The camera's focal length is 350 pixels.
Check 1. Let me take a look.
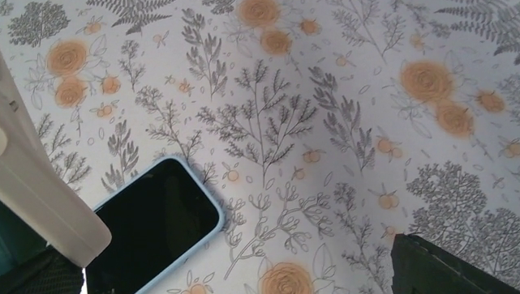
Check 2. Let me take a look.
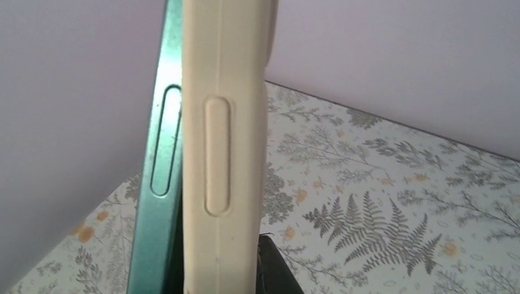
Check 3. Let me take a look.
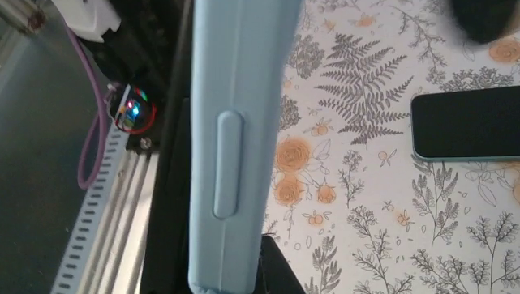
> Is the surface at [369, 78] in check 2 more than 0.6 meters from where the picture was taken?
no
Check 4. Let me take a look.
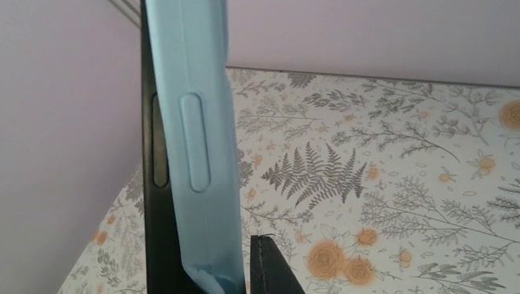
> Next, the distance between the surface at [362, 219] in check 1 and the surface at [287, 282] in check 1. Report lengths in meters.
0.075
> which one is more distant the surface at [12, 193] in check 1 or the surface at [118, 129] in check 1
surface at [118, 129] in check 1
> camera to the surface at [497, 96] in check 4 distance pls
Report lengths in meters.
0.412
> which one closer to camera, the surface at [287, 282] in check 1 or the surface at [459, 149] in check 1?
surface at [287, 282] in check 1
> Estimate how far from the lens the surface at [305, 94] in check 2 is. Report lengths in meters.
0.623
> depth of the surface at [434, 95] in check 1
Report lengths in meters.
0.320
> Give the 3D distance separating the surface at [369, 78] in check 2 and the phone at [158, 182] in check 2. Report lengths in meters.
0.479
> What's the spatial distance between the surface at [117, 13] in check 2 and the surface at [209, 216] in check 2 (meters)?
0.602
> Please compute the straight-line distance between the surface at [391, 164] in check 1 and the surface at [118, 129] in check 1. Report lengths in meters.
0.235
